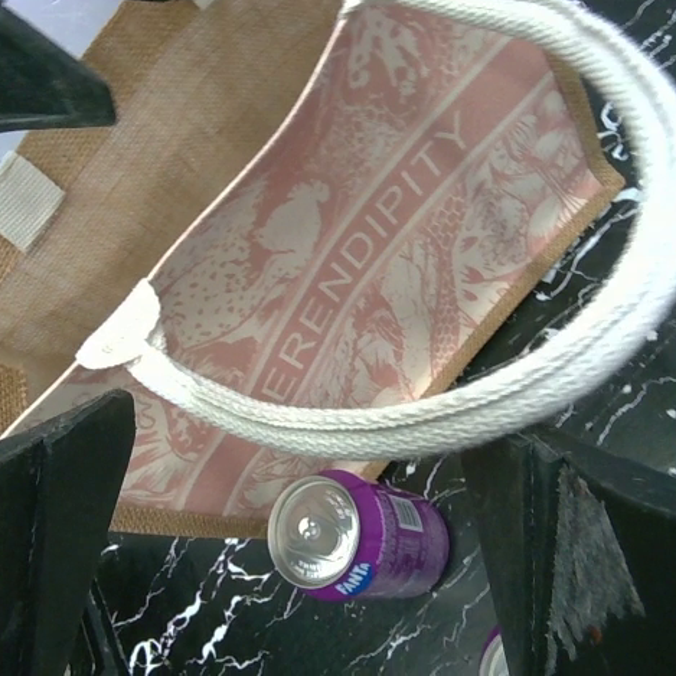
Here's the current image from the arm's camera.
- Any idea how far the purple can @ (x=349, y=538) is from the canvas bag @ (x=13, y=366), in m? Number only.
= 0.191
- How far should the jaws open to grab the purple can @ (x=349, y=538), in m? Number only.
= 0.058
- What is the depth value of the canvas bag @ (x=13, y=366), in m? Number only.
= 0.289
